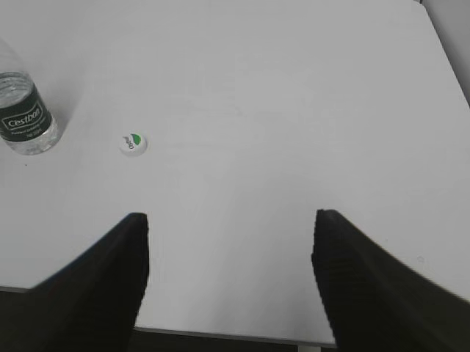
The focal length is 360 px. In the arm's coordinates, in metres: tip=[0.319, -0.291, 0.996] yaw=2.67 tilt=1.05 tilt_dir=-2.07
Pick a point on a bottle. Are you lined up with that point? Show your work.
Bottle: pixel (28, 126)
Where the gripper would land, going straight down: (214, 349)
Offset right in the picture ≈ -0.201 m
Offset up in the picture ≈ 0.211 m
Picture right, in the arm's axes = (cos(yaw), sin(yaw)) = (cos(2.67), sin(2.67)) = (-0.891, 0.454)
Picture up, in the arm's axes = (-sin(yaw), cos(yaw)) = (-0.454, -0.891)
Move = offset right × picture right + offset up × picture up = -0.201 × (-0.891, 0.454) + 0.211 × (-0.454, -0.891) = (0.083, -0.279) m
New position = tip + move = (0.319, -0.291) + (0.083, -0.279) = (0.402, -0.570) m
Length of the move = √(0.083² + (-0.279)²) = 0.291 m
Lined up (within 0.02 m)? 0.291 ≥ 0.02, so no
